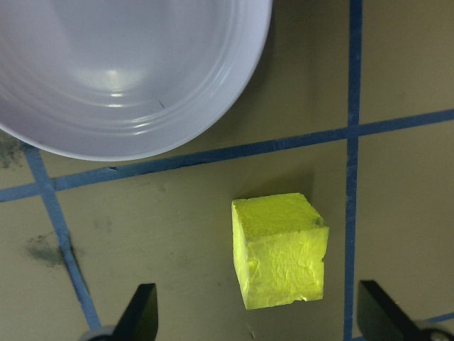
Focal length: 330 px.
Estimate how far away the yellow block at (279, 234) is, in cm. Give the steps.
Physical span ≈ 8.3 cm
Opposite edges: (275, 194), (288, 304)
Span in pixels = √((288 − 275)² + (304 − 194)²) = 111 px
Depth = focal length × physical span ÷ span in pixels = 330 × 8.3 ÷ 111 = 24.7 cm
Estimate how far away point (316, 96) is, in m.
0.25
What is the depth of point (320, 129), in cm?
26.0
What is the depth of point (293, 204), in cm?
25.7
